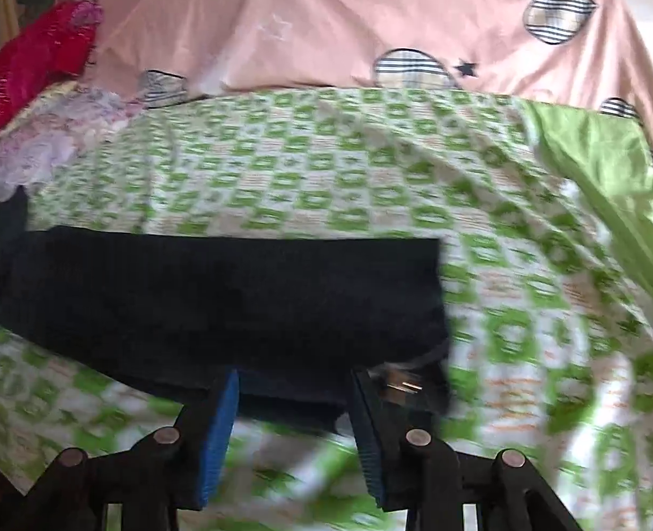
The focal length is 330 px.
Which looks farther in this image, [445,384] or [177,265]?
[177,265]

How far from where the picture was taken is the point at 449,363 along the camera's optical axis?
17.1 centimetres

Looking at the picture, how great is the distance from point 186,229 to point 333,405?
0.255 meters

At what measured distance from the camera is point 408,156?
39.1 centimetres

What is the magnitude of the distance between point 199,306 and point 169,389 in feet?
0.204

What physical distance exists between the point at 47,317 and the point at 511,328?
14.93 inches

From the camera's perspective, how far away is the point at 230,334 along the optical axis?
197mm

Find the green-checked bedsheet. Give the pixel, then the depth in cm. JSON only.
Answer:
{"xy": [294, 167], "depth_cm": 42.6}

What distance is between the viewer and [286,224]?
31.6 cm

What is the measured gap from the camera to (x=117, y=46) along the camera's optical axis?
0.550m

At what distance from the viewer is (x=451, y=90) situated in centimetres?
50.3

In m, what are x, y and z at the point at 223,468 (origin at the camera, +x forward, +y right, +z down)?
(0.136, -0.049, 0.101)

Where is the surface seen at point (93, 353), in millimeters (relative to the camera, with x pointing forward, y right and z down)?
(201, -178, 66)

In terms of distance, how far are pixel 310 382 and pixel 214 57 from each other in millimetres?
659

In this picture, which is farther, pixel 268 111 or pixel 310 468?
pixel 268 111

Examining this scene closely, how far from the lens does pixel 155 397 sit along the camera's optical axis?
0.585 ft

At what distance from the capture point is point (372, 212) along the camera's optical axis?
0.320 metres
